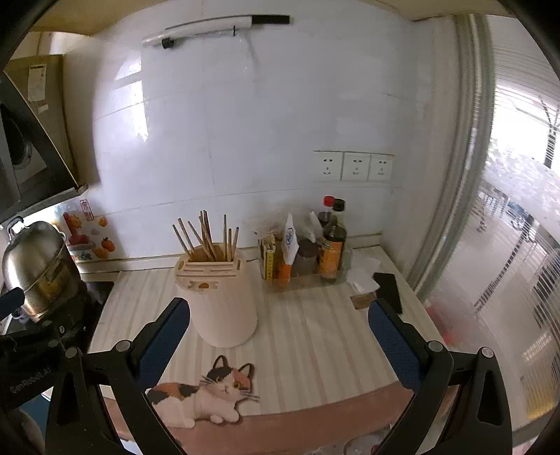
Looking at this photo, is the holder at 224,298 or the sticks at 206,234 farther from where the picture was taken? the sticks
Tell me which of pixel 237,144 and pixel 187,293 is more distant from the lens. pixel 237,144
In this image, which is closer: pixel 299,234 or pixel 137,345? pixel 137,345
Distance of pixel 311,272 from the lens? roughly 0.575 meters
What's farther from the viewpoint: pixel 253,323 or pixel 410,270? pixel 410,270
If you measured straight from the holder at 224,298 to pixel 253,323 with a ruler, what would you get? roughly 0.144 meters
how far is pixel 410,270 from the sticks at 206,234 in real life roughly 0.663 meters
